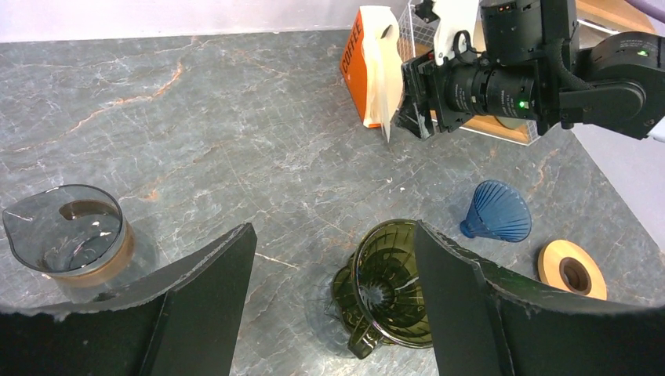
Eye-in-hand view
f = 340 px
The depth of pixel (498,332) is 3 in.
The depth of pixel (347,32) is 26 in.
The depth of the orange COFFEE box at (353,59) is 22 in.
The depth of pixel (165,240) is 16 in.
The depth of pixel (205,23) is 21 in.
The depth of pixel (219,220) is 17 in.
